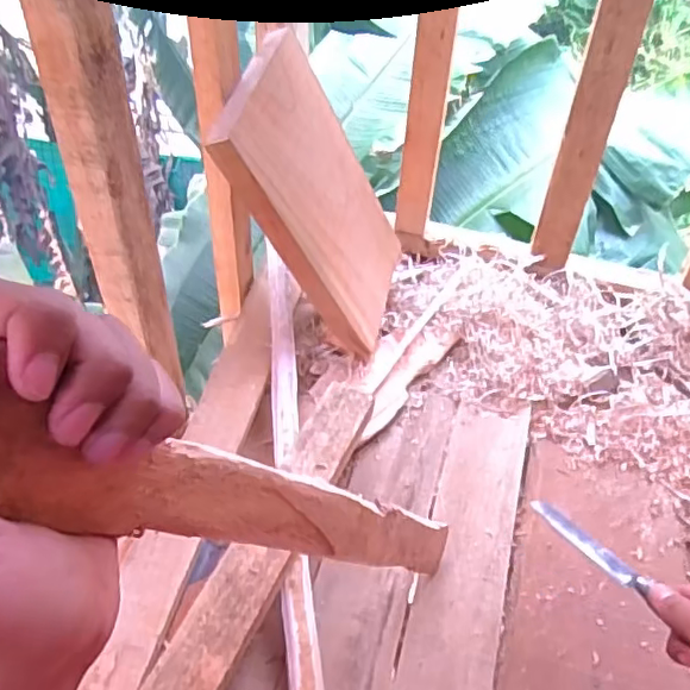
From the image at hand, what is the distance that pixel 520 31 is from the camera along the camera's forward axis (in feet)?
6.551

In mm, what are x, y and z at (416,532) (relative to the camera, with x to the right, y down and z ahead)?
(59, 155, 558)

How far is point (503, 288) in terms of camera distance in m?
0.914

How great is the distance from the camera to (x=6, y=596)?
0.160 m

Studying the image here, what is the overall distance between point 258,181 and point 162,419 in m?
0.464

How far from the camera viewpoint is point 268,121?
26.52 inches

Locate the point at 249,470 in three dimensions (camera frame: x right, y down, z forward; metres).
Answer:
(-0.043, 0.056, 0.301)

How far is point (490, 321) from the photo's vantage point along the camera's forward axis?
0.869 metres

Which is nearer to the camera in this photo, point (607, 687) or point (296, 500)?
point (296, 500)

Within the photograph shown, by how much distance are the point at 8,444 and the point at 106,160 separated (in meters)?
0.367

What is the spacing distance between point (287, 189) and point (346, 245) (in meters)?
0.136

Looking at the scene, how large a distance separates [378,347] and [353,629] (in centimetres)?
34.7

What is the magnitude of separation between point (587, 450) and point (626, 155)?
1344 mm

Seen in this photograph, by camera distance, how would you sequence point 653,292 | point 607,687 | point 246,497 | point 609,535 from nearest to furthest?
point 246,497, point 607,687, point 609,535, point 653,292

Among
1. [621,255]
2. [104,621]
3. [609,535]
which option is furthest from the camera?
[621,255]

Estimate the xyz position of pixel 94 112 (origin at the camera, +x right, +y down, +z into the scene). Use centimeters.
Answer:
(-17.5, -16.2, 47.1)

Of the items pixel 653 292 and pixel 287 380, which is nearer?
pixel 287 380

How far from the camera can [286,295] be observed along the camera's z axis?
2.653ft

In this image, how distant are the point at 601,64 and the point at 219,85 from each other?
43.5cm

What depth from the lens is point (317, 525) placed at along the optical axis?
0.381m

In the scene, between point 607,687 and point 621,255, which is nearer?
point 607,687

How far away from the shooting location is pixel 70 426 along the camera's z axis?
0.185 m

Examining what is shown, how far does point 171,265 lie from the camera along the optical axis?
199.3cm
